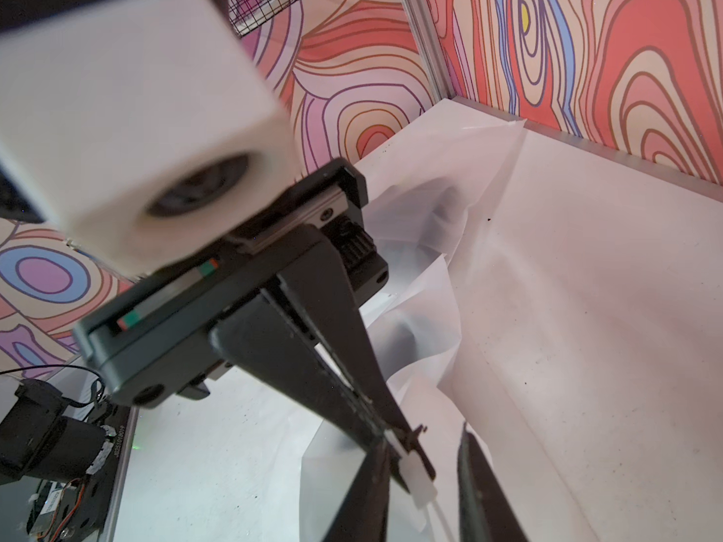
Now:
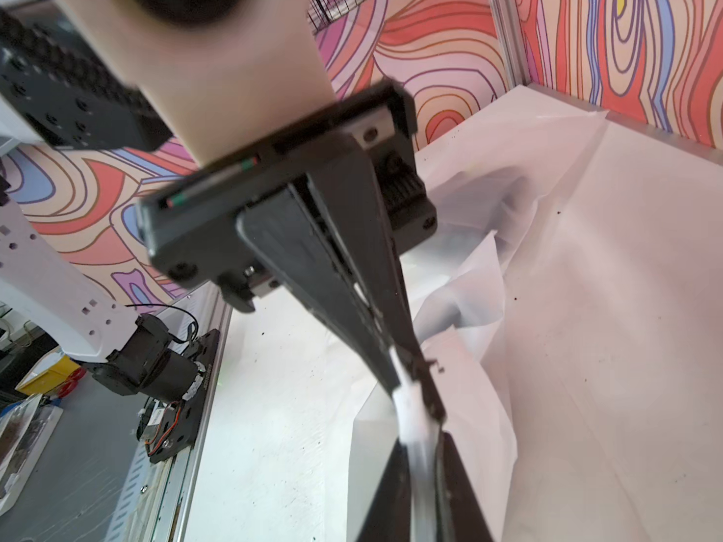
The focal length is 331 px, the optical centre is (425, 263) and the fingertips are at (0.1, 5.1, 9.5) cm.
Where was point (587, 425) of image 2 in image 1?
[531, 428]
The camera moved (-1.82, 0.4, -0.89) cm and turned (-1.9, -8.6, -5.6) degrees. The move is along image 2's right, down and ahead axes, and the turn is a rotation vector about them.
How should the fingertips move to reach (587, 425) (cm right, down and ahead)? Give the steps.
Match in image 1: (531, 428)
Lens distortion: small
Corrected for the turn = (531, 428) rotated by (1.9, 8.6, 5.6) degrees = (569, 436)
Parallax in x = 569 - 587 = -18 px
Pixels from centre = 569 - 425 = 144 px
Depth = (focal length · move right - pixels from centre · move ahead) / parallax = (331 · (-1.82) - 144 · (-0.89)) / (-18) = (-602.42 - (-128.16)) / (-18) = -474.26 / (-18) = 26.3 cm
Right of the camera ≈ 12.9 cm
Down from the camera ≈ 12.0 cm
Offset = (right, down, depth) - fingertips = (12.9, 12.0, 26.3) - (0.1, 5.1, 9.5) = (12.8, 6.9, 16.8) cm
Between the fingers? no
